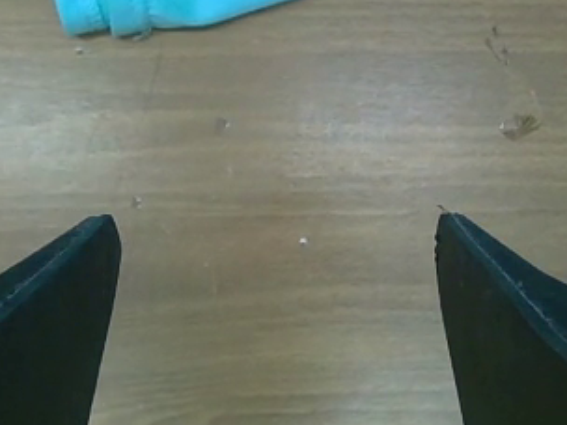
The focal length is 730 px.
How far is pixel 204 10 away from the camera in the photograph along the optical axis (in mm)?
292

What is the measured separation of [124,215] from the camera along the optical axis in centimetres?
30.8

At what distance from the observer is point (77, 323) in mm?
125

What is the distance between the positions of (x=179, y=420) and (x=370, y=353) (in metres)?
0.083

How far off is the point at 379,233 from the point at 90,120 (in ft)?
0.425

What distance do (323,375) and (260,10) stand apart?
0.505ft

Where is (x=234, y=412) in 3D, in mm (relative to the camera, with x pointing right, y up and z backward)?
(-20, -81, -310)

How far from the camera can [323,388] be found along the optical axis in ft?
1.013

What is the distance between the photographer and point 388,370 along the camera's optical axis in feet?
1.010

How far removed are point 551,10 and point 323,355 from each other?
17.3 cm

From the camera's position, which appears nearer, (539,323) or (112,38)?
(539,323)

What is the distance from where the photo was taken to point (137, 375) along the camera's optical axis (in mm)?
310

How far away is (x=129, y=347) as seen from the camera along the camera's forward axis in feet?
1.016

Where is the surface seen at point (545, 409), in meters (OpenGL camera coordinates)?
(0.030, -0.022, -0.085)

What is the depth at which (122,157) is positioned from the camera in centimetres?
30.7

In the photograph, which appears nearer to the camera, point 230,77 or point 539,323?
point 539,323

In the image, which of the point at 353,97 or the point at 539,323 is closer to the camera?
the point at 539,323

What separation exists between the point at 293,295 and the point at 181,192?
6.3cm

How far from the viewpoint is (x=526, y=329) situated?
0.090 meters

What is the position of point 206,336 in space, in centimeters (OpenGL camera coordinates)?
(-3.2, -5.0, -30.9)
